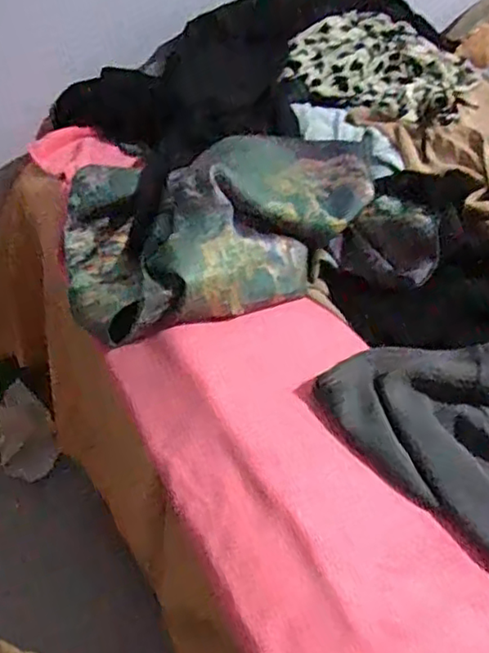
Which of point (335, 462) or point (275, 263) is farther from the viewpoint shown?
point (275, 263)

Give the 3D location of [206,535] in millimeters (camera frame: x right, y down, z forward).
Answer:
(-33, 180, 540)

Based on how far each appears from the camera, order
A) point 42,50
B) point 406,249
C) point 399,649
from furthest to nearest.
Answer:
point 42,50, point 406,249, point 399,649

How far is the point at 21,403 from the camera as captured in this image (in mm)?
1107

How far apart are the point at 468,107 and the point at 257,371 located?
50.6 centimetres

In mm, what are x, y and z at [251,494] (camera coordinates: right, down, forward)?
(6, 147, 551)

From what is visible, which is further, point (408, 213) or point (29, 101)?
point (29, 101)

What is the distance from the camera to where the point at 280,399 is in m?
0.604

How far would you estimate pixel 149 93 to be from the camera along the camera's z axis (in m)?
1.048

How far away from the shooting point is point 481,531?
1.705ft

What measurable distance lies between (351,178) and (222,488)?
15.47 inches

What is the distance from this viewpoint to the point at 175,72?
1.026m

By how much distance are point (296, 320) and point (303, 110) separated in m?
0.354

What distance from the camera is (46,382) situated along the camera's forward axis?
3.616 feet

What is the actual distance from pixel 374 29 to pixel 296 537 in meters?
0.767

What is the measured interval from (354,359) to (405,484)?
0.397ft

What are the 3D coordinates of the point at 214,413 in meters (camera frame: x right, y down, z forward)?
(-0.029, 0.084, 0.610)

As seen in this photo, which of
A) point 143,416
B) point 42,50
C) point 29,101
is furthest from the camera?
point 29,101

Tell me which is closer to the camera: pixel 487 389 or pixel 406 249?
pixel 487 389

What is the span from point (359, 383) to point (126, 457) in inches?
24.55

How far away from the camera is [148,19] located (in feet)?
3.024

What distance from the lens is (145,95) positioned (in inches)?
41.38

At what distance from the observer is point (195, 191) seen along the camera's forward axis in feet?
2.286
